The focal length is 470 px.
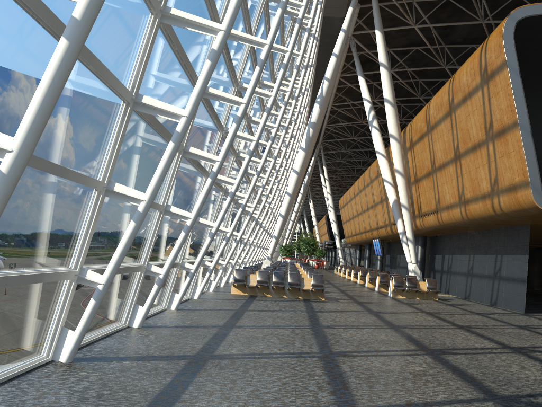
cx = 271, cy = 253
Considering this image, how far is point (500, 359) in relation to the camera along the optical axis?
7.59 m

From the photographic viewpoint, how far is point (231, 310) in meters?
11.6

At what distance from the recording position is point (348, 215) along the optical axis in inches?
1847

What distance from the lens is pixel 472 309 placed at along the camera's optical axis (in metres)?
16.2

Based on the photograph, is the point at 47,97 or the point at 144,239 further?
the point at 144,239

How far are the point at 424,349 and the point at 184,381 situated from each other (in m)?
4.59

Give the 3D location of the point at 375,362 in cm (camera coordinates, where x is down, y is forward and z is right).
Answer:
(157, 677, 152)

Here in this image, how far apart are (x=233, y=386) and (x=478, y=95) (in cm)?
1290

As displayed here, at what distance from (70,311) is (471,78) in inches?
535

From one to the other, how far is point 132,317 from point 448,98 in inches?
536

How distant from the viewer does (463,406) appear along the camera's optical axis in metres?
4.92

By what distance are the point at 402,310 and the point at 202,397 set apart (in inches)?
418

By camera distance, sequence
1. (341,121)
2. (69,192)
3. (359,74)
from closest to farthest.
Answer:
(69,192), (359,74), (341,121)

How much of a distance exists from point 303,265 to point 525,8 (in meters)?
20.8

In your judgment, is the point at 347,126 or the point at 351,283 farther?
the point at 347,126

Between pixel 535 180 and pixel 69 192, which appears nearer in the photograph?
pixel 69 192

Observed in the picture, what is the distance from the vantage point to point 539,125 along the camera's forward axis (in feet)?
59.0

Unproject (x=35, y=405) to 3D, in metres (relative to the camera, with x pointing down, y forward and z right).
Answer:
(1.35, 4.17, -2.10)

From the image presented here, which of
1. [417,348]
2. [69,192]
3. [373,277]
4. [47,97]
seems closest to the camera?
[47,97]

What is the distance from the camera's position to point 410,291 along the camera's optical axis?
63.2 feet

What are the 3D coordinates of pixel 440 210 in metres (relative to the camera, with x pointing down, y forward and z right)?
(-1.84, 19.49, 7.06)

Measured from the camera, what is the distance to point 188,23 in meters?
5.67

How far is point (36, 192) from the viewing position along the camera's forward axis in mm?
4421
